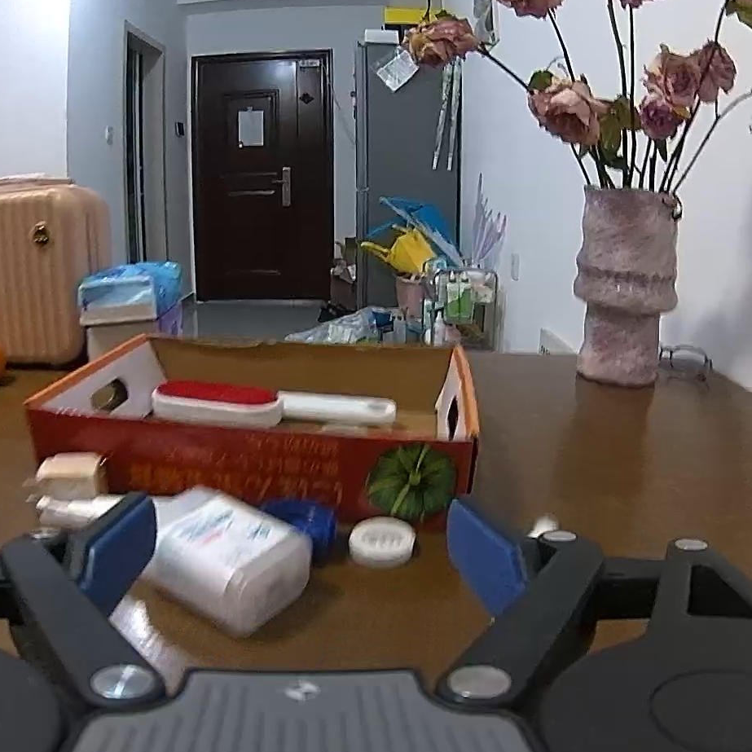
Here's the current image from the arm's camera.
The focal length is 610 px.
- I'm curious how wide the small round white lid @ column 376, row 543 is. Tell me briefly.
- 4.1cm, roughly.
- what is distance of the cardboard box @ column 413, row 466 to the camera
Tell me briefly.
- Approximately 37.5cm.
